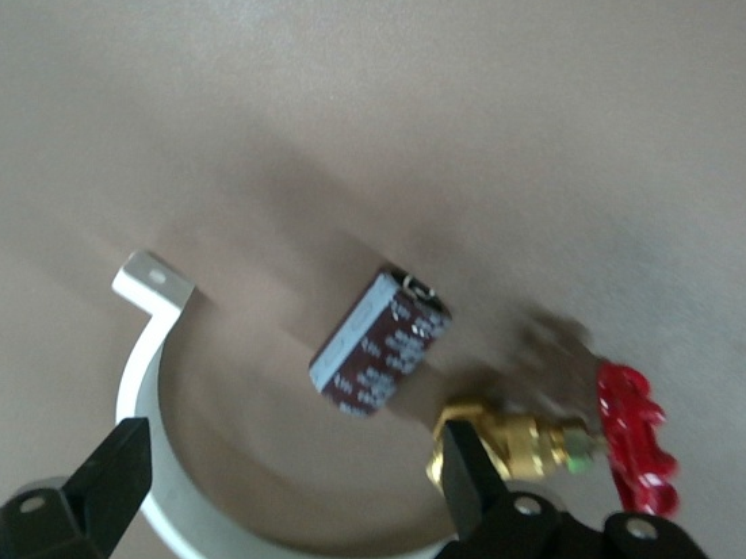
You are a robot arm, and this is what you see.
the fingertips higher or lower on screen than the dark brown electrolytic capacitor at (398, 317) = Lower.
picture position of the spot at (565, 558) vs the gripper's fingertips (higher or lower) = Lower.
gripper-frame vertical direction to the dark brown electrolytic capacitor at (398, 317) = Up.
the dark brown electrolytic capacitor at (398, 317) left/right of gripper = Right.
